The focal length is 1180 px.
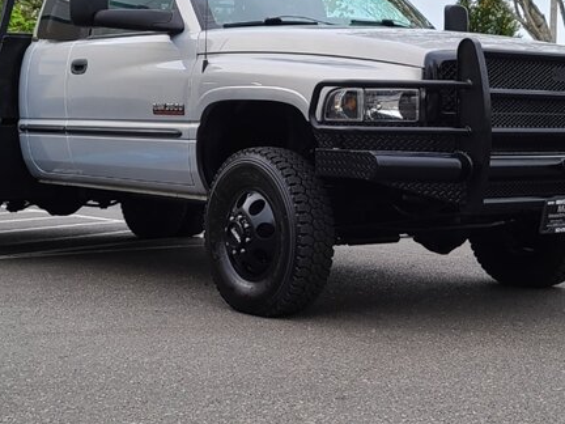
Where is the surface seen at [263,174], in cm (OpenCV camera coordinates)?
(-10, -19, 600)

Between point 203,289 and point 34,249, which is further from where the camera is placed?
point 34,249

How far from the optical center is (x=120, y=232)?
11.1 m

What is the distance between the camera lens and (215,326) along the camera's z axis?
5.99 m

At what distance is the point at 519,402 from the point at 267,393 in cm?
96

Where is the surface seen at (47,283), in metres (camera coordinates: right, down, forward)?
(-1.51, 0.46, 7.60)

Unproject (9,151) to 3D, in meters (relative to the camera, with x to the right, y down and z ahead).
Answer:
(-1.92, -0.43, 8.29)

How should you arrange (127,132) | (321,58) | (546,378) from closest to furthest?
(546,378) < (321,58) < (127,132)

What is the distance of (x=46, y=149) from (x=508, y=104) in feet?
11.6

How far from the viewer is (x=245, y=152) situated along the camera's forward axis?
6225mm

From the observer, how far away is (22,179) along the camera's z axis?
836 cm

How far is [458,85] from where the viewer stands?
5.52m

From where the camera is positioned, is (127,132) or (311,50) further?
(127,132)

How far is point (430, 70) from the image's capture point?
5.62m

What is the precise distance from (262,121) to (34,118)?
7.23ft

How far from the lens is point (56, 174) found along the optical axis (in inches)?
319

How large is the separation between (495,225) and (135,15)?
2363mm

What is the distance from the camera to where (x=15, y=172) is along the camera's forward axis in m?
8.31

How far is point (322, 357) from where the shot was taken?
5249 millimetres

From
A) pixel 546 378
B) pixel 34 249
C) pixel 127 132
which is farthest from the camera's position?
pixel 34 249

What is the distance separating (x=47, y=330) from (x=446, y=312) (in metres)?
2.16

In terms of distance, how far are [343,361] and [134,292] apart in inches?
92.6

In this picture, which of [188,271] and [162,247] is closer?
[188,271]
